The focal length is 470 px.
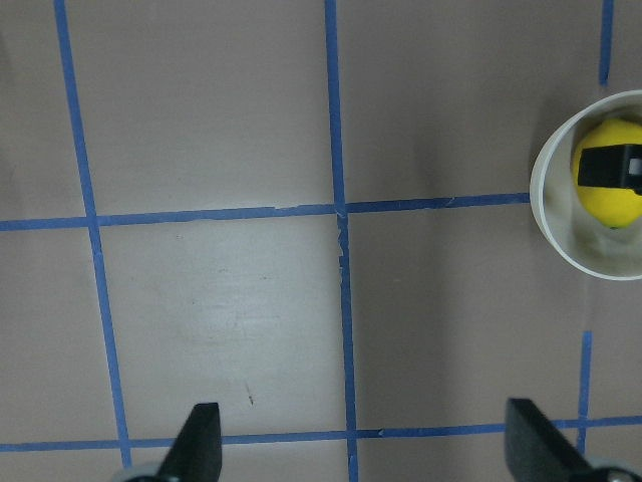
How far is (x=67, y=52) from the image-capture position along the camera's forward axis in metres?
0.422

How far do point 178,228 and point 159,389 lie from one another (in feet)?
0.565

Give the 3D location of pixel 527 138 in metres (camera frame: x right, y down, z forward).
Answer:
(0.189, -0.097, 0.432)

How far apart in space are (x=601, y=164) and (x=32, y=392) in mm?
582

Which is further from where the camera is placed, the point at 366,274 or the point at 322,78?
the point at 366,274

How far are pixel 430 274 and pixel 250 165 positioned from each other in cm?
20.4

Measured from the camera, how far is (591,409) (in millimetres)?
483

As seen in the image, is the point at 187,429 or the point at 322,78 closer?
the point at 187,429

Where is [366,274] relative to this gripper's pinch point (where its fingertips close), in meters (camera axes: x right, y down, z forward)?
(0.030, -0.026, 0.298)

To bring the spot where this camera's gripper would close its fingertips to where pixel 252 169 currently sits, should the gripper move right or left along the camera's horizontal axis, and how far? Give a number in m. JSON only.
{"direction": "left", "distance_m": 0.080}

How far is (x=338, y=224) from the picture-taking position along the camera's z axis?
45.0 cm

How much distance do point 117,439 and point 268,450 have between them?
161mm

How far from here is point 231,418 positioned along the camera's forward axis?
1.609ft

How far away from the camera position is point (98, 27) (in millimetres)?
418

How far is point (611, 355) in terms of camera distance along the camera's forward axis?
0.471m

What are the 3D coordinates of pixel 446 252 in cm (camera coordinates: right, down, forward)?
(12.0, 0.9, 45.3)

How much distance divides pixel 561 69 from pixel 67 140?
460 mm

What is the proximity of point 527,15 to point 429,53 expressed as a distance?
91mm

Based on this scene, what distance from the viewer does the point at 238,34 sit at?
0.417m

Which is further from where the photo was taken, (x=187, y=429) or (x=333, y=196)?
(x=333, y=196)

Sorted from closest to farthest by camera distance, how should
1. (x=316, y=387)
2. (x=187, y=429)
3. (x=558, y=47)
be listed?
(x=187, y=429) < (x=558, y=47) < (x=316, y=387)

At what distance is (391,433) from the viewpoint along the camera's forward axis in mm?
491

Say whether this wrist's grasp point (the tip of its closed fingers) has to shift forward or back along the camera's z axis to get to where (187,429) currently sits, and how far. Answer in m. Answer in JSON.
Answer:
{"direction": "back", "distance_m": 0.033}

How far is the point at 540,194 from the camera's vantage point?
391 millimetres

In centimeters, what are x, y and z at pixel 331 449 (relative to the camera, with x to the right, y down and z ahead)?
(0.8, 22.0, 49.6)

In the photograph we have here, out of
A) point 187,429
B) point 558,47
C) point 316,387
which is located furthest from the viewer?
point 316,387

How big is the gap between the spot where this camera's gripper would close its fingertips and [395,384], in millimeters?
338
